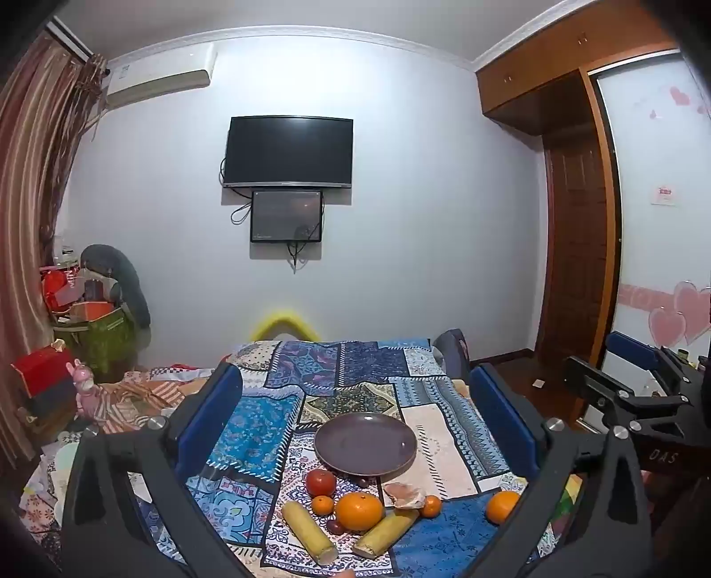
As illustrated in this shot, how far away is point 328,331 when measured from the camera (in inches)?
64.84

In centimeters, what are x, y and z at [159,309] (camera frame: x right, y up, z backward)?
(-120.8, -14.0, -135.7)

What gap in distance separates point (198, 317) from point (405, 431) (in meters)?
1.41

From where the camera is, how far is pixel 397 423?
517 mm

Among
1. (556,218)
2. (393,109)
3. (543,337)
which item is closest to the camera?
(393,109)

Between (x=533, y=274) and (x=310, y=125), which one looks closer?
(x=310, y=125)

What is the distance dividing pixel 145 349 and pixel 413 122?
232.8 cm

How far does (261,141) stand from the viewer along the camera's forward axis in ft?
4.29

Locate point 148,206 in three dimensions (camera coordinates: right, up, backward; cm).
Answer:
(-125.9, 48.4, -124.8)

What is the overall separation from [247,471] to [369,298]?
4.474ft

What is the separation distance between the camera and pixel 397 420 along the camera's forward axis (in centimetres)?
52.4

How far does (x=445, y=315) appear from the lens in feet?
6.01

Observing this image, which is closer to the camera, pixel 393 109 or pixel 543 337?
pixel 393 109

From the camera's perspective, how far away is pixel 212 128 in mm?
1275

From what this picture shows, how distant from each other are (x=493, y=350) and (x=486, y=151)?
1.59 meters

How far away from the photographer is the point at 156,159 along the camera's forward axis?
121.2 cm

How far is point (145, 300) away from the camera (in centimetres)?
128.1

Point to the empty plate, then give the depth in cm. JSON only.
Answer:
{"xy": [365, 443], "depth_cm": 47.0}
